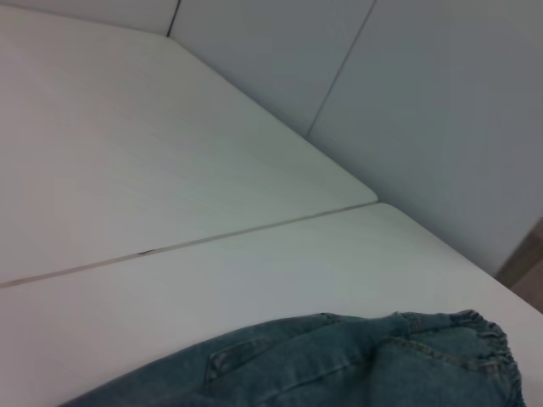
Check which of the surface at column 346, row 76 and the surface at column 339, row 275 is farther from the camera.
the surface at column 346, row 76
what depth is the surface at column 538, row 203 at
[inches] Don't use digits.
twenty-seven inches
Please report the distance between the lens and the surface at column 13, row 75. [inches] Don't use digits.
twenty-five inches
